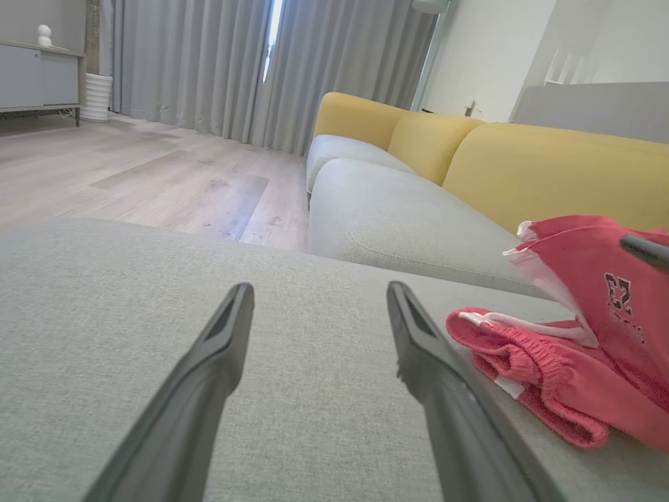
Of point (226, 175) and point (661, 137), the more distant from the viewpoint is point (226, 175).
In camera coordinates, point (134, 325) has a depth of 24.4 cm.
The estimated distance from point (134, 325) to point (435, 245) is 59.2 cm.
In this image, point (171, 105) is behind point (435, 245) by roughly 261.2 cm.
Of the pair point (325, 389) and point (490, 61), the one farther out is point (490, 61).
